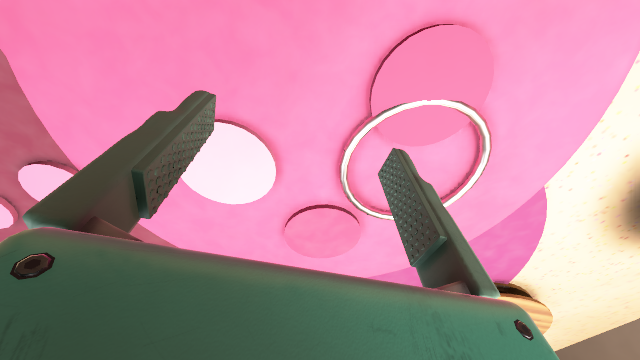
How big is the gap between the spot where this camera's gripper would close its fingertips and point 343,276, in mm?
103

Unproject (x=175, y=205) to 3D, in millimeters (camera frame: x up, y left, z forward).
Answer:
(-54, 305, 506)

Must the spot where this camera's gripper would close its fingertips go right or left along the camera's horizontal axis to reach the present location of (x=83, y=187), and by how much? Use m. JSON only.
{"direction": "left", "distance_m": 0.052}

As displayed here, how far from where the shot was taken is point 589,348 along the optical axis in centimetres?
159.8

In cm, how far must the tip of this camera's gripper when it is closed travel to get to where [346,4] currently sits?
25.7

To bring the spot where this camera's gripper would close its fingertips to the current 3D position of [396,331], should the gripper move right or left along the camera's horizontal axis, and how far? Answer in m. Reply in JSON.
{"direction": "right", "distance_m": 0.022}

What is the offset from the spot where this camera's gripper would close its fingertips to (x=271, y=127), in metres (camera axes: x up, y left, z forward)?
(0.064, 0.073, 0.259)

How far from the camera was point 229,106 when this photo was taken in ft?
1.244

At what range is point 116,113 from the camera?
15.00 inches

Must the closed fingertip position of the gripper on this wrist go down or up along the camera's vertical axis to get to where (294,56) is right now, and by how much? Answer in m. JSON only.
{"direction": "up", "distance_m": 0.149}

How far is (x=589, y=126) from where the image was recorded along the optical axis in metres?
0.418

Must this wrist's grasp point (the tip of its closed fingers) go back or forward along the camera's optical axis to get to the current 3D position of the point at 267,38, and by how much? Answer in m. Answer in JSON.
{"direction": "forward", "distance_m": 0.179}

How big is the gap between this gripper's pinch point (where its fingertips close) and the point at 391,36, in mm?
271

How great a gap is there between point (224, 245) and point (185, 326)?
2.012 ft

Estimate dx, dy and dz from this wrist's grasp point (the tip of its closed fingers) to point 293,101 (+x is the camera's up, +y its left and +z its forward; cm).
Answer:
(9.9, 3.4, 23.3)

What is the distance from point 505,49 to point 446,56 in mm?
90

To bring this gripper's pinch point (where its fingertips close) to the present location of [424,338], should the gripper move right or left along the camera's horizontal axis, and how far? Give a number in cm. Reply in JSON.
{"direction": "right", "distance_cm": 2.8}

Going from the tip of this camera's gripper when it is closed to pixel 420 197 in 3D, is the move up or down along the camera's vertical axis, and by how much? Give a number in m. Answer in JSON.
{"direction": "down", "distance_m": 0.033}

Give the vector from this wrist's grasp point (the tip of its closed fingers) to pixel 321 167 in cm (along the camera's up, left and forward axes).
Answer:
(-0.1, -1.1, 31.2)

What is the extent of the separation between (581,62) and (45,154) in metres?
0.883
